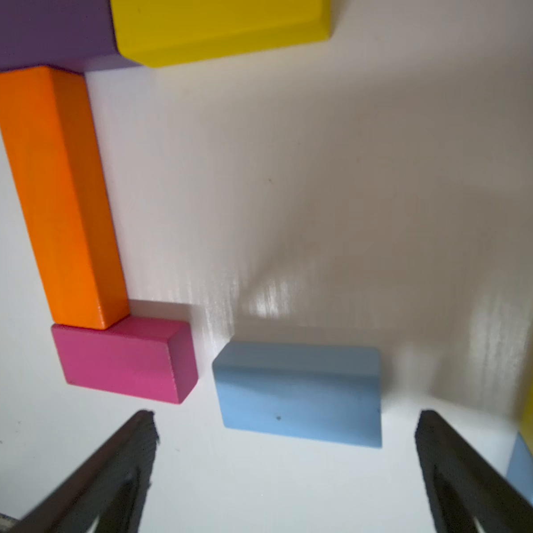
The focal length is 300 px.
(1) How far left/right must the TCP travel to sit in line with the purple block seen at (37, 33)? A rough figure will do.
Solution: left by 8 centimeters
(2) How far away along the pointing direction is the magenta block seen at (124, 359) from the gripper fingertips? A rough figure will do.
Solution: 3 centimeters
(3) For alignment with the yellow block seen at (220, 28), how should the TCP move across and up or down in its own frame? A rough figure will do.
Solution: left by 2 centimeters, then up by 10 centimeters
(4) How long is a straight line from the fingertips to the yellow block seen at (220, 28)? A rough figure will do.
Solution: 11 centimeters
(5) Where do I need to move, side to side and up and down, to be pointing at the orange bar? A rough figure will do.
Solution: left by 8 centimeters, then up by 6 centimeters
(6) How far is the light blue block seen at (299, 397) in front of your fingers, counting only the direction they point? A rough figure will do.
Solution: 1 centimeter
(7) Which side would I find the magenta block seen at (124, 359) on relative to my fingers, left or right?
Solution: left
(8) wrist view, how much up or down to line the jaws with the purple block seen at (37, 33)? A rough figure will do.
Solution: up by 11 centimeters
